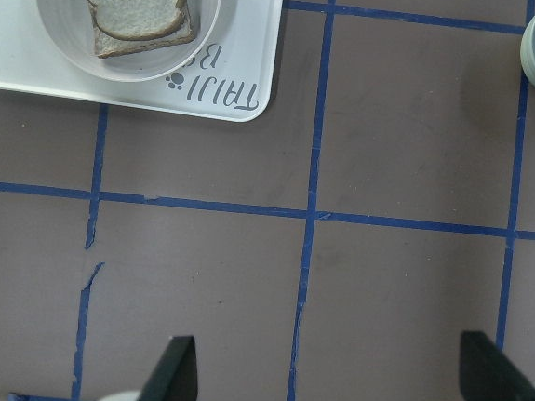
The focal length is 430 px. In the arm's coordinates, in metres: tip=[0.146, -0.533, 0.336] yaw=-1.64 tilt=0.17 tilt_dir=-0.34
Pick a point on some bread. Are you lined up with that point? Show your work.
Bread: pixel (137, 0)
Where the gripper would land: (291, 254)
Offset right in the picture ≈ -0.156 m
Offset up in the picture ≈ 0.273 m
Picture right, in the arm's axes = (cos(yaw), sin(yaw)) = (cos(-1.64), sin(-1.64)) = (-0.069, -0.998)
Picture up, in the arm's axes = (-sin(yaw), cos(yaw)) = (0.998, -0.069)
Move = offset right × picture right + offset up × picture up = -0.156 × (-0.069, -0.998) + 0.273 × (0.998, -0.069) = (0.283, 0.137) m
Target = tip + move = (0.146, -0.533) + (0.283, 0.137) = (0.429, -0.396) m
Distance to move = √(0.283² + 0.137²) = 0.314 m
Lined up (within 0.02 m)? 0.314 ≥ 0.02, so no
